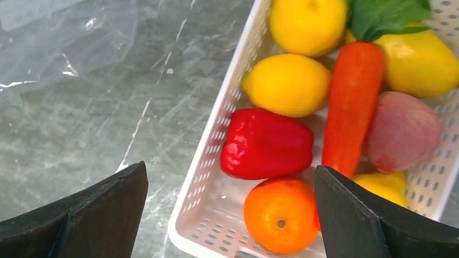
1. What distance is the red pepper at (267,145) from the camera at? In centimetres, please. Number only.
30.6
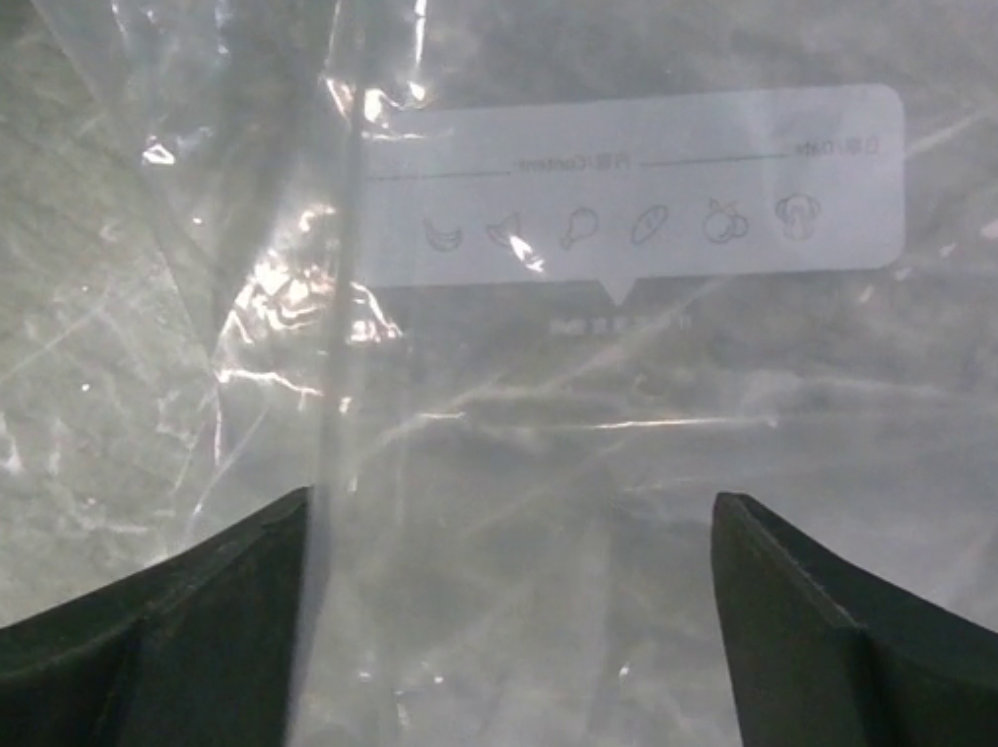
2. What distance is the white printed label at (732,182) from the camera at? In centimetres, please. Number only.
18.9
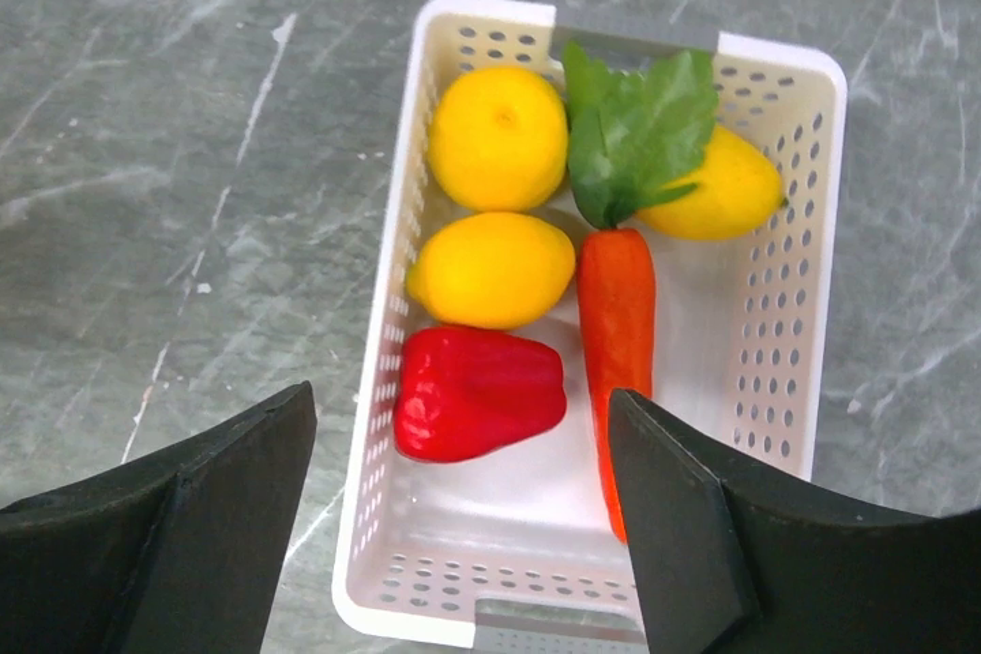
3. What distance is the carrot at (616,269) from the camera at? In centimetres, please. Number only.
30.7
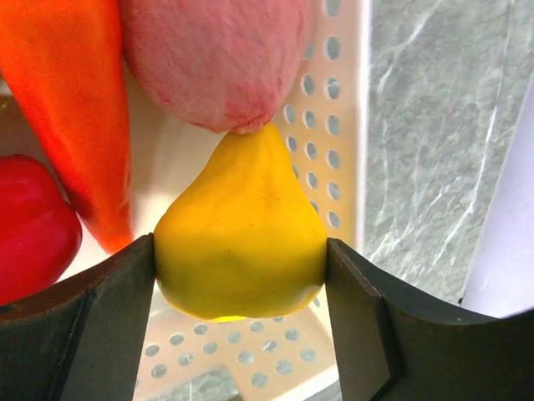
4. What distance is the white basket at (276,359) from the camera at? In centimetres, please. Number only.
19.7
